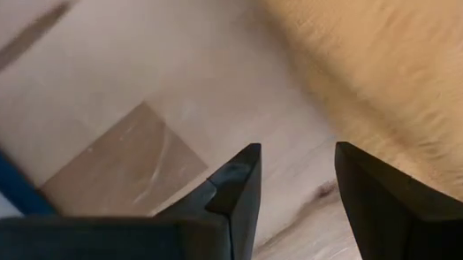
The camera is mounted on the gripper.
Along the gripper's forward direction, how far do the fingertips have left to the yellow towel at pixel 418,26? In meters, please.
Something like 0.035 m.
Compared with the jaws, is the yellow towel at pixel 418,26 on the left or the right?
From what I can see, right.
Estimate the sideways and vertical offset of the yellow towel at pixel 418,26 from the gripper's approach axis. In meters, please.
The gripper should go 0.054 m right and 0.046 m up.
